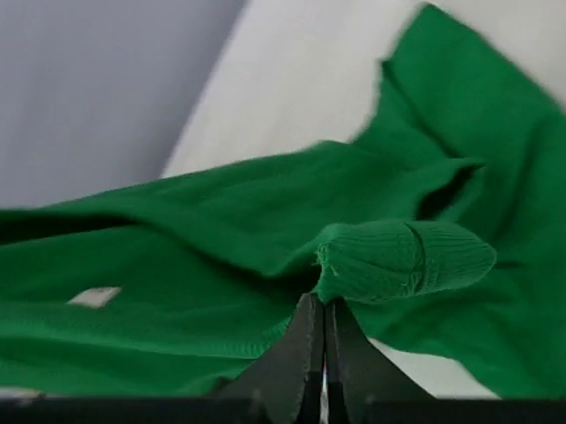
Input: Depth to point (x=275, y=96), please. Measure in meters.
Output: I'd estimate 0.585 m.
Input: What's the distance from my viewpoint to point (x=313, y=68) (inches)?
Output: I'd say 21.5 in.
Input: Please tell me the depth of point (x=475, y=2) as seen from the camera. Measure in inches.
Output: Its depth is about 16.0 in.
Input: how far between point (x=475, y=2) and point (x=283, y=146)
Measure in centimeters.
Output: Roughly 22.9 cm.
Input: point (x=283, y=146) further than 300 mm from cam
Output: yes
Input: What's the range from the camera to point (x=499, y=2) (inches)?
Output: 15.4 in from the camera.
